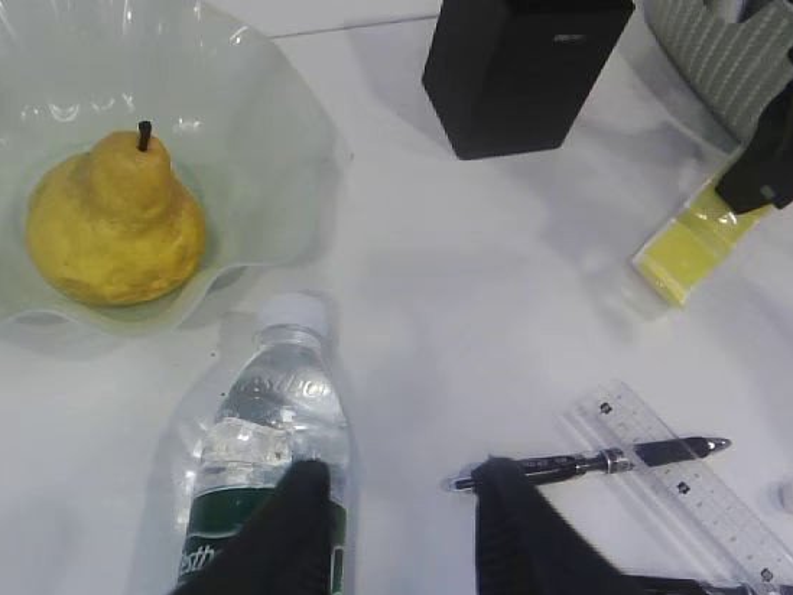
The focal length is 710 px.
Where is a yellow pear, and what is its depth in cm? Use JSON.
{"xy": [116, 224], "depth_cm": 29.1}
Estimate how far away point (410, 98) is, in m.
0.45
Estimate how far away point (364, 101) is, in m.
0.44
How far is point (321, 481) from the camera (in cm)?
10.8
